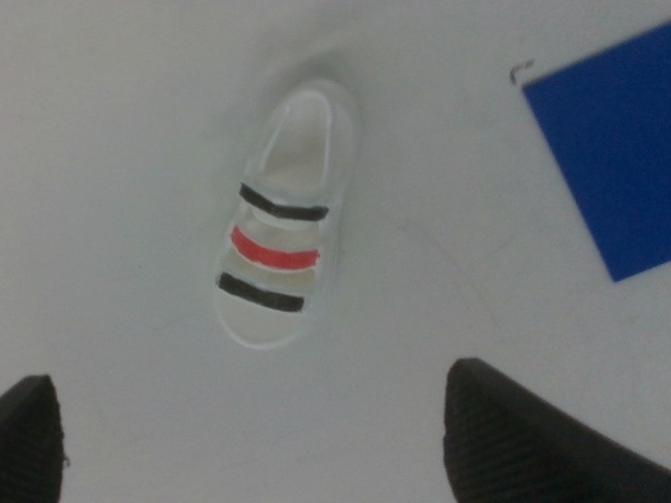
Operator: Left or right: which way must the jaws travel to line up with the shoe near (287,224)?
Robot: right
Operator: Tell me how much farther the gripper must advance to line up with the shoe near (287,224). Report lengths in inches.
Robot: 5.8
